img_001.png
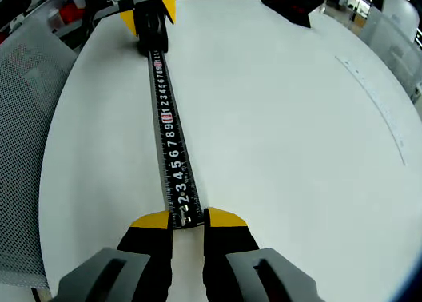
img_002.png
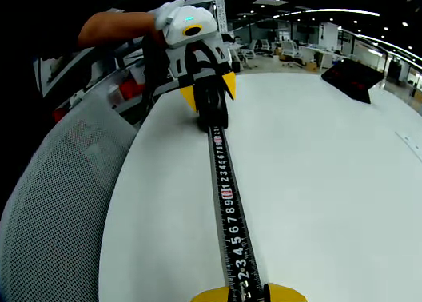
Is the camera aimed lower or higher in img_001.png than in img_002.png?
lower
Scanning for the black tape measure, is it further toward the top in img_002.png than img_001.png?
no
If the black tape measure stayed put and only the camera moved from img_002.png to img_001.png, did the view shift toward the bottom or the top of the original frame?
the bottom
